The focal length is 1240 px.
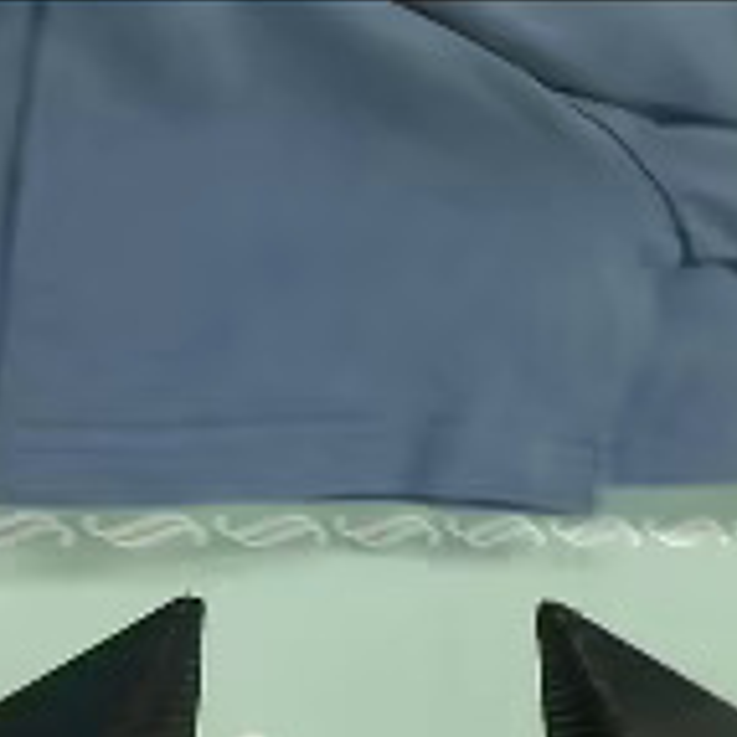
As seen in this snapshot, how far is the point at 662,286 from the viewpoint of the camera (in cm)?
38.8

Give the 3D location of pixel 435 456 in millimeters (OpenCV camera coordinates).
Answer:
(19, 25, 357)

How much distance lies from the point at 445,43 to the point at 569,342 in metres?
0.09

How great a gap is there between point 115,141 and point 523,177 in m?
0.12

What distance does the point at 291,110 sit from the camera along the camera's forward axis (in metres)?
0.34

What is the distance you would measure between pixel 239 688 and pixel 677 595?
0.15 meters

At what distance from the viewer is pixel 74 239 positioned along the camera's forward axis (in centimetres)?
31.7

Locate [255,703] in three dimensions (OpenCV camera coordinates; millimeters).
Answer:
(-31, 92, 336)

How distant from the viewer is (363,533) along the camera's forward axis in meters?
0.35

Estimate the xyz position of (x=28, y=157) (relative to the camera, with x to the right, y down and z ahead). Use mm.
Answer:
(-84, -52, 312)

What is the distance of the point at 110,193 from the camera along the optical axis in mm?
320

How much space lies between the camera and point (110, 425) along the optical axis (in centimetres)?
32.1

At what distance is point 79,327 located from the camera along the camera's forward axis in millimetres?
317

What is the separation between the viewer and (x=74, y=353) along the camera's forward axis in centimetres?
31.7

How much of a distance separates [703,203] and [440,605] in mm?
152

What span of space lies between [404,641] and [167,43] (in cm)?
17.6

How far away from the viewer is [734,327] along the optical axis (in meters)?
0.40

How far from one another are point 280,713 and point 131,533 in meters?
0.07
